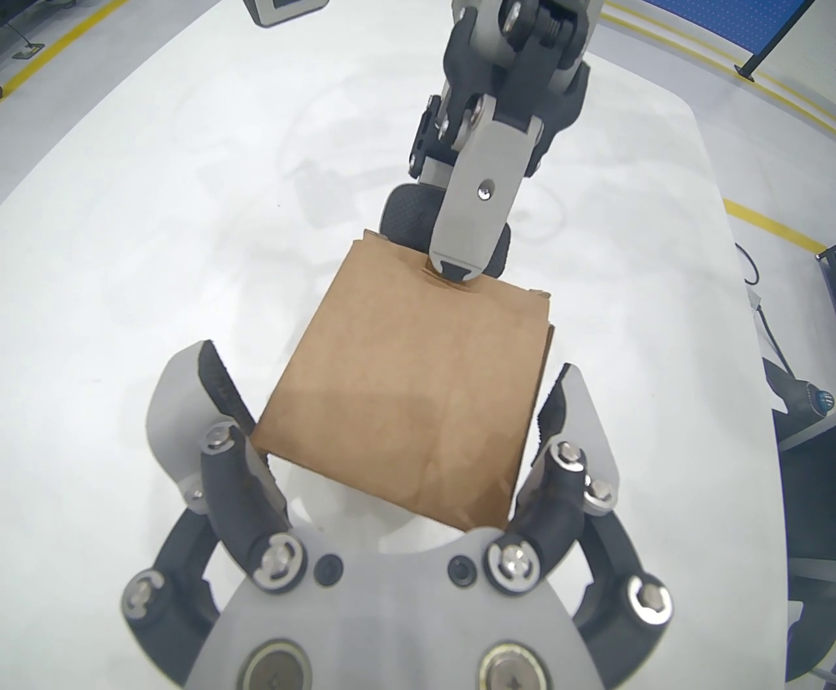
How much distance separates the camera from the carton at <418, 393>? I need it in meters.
0.099

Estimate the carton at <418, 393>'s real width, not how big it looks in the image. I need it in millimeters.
80

